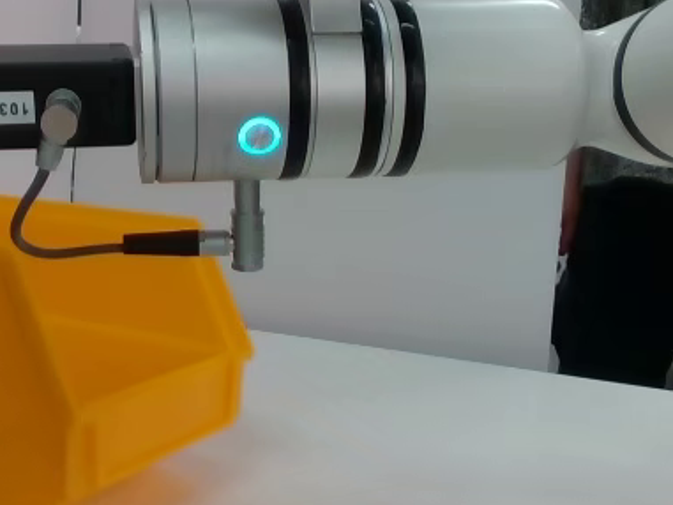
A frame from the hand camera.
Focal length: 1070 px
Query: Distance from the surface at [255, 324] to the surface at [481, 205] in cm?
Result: 20.5 centimetres
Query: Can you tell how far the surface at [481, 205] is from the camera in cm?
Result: 83.3 centimetres
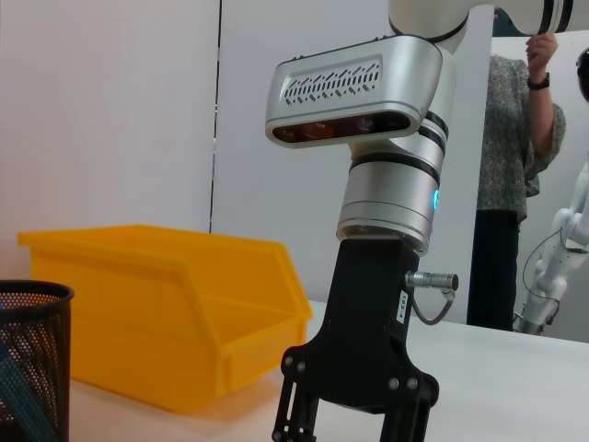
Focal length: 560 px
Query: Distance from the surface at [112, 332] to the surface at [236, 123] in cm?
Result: 49.7 centimetres
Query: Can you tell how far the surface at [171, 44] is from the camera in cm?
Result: 76.5 centimetres
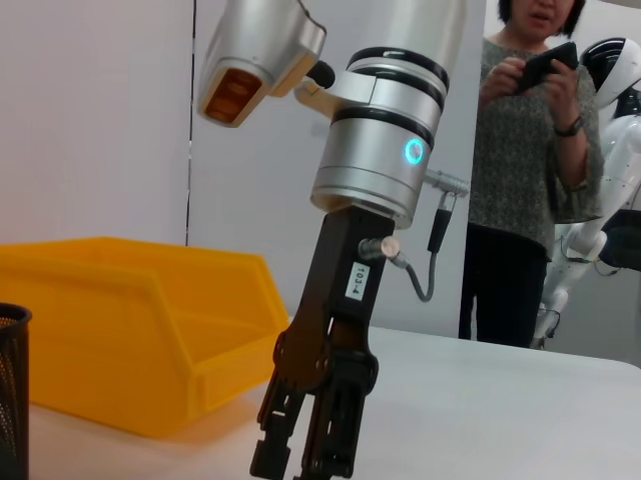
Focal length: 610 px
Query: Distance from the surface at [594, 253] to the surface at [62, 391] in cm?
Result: 171.4 centimetres
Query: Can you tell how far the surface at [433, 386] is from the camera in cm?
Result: 58.4 centimetres
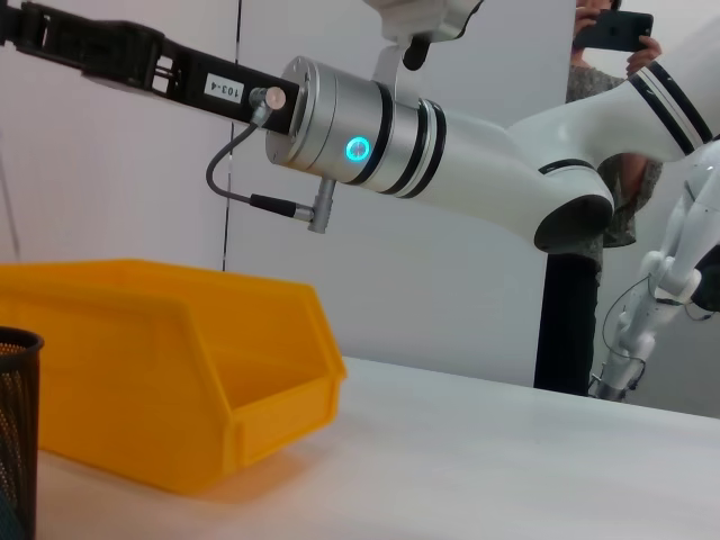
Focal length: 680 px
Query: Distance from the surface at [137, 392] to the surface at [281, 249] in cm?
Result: 46.4 centimetres
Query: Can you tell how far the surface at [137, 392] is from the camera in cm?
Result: 41.5 centimetres
